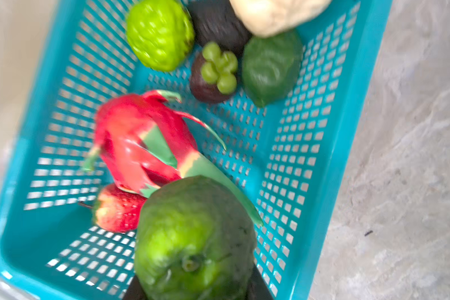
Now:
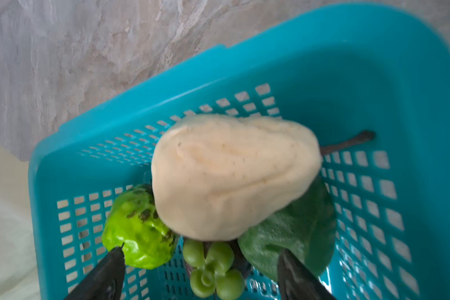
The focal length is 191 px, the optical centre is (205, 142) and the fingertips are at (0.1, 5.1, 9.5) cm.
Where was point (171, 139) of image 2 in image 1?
out of view
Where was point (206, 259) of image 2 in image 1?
[223, 58]
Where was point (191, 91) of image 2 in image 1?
out of view
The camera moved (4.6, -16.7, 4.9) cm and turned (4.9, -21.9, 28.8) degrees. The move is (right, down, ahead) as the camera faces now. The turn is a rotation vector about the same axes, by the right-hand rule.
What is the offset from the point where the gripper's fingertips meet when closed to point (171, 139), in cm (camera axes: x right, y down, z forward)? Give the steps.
Match in image 1: out of view, so can't triangulate
Estimated depth ≈ 9.7 cm
Right of the camera = (x − centre x) × depth / focal length = (171 − 205) × 9.7 / 191 = -1.7 cm
Down from the camera = (y − centre y) × depth / focal length = (139 − 142) × 9.7 / 191 = -0.2 cm
From the fingertips = (right, down, depth) − fingertips = (-1.7, -0.2, 9.7) − (0.1, 5.1, 9.5) = (-1.8, -5.3, 0.2) cm
Would closing now pinch that exact spot? no
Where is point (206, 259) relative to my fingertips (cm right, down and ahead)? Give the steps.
Match in image 1: (223, 58)
Lens distortion: small
With the camera's turn undone = (223, 58) rotated by (-4.9, 21.9, -28.8) degrees = (255, 55)
Shift in y = 55 − 259 = -204 px
Pixels from centre = 55 − 142 = -87 px
Depth = (focal length × move down − pixels from centre × move ahead) / shift = (191 × (-16.7) − (-87) × 4.9) / (-204) = (-3189.7 − (-426.3)) / (-204) = -2763.4 / (-204) = 13.5 cm
Right of the camera ≈ 0.1 cm
Down from the camera ≈ 7.7 cm
From the fingertips = (right, down, depth) − fingertips = (0.1, 7.7, 13.5) − (0.1, 5.1, 9.5) = (0.0, 2.6, 4.0) cm
Would closing now pinch that exact spot? no
